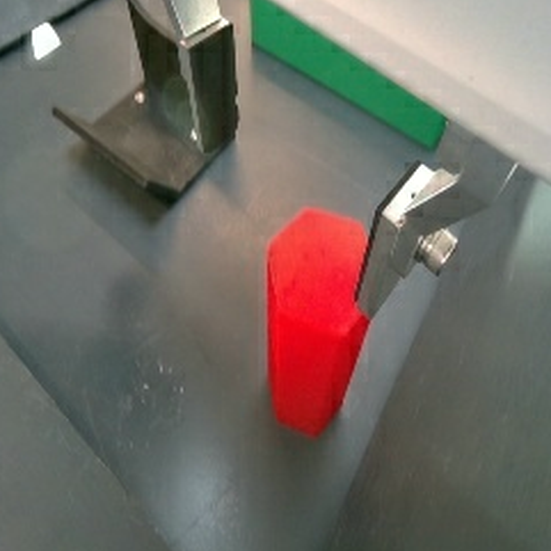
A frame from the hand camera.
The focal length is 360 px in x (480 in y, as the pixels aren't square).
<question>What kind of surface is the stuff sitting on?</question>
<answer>It's a smooth, dark grey, slightly shiny surface.</answer>
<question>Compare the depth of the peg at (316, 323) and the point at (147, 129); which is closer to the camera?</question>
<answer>The peg is nearer.</answer>
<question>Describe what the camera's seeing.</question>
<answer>A red hexagonal block stands on a dark grey surface next to a metal gripper finger, with a black angled bracket-like part and a green piece further back.</answer>
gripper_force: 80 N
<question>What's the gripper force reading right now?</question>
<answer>80 N</answer>
